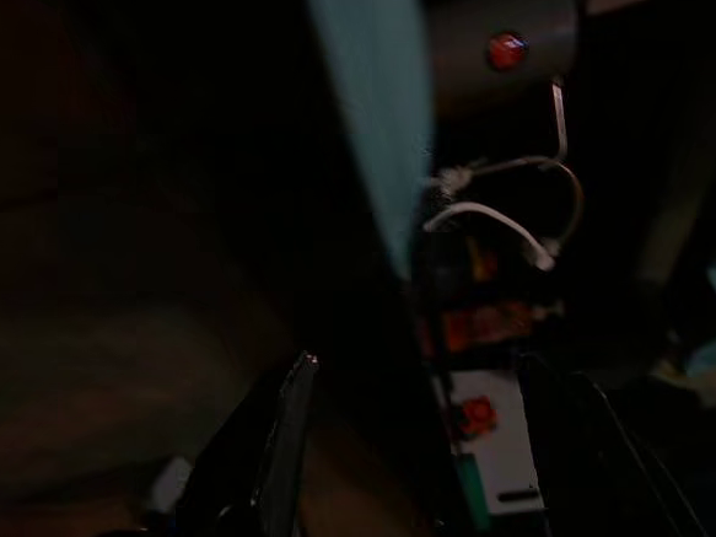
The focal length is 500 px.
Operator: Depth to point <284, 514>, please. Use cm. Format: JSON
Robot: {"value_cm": 7.5}
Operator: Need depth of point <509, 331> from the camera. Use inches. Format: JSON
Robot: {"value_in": 40.6}
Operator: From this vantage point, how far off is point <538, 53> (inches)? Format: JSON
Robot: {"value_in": 23.6}
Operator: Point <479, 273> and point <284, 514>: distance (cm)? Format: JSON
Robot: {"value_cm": 94.4}
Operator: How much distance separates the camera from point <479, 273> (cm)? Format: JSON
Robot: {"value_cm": 98.5}
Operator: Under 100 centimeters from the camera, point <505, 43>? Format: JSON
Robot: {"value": true}
